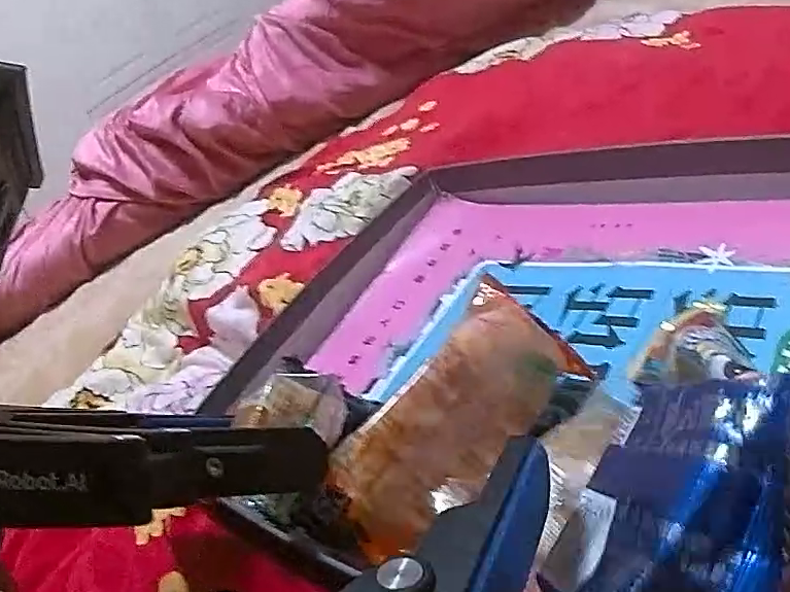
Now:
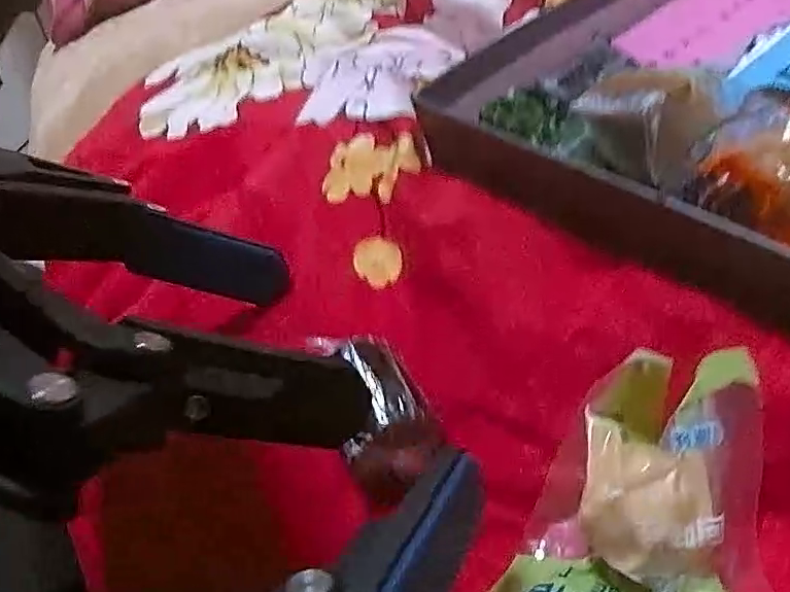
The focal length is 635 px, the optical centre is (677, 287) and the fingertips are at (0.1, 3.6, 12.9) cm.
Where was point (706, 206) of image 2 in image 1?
[324, 538]
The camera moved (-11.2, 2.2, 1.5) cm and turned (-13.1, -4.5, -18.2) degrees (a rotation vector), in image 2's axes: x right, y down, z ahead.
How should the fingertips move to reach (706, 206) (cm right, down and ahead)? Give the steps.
Match in image 1: (324, 538)
Lens distortion: too large to triangulate
Estimated depth ≈ 15.9 cm
Right of the camera = (x − centre x) × depth ÷ focal length = (706 − 677) × 15.9 ÷ 635 = 0.7 cm
Down from the camera = (y − centre y) × depth ÷ focal length = (206 − 287) × 15.9 ÷ 635 = -2.0 cm
From the fingertips = (right, down, depth) − fingertips = (0.7, -2.0, 15.9) − (0.1, 3.6, 12.9) = (0.6, -5.6, 3.0) cm
Between the fingers? no
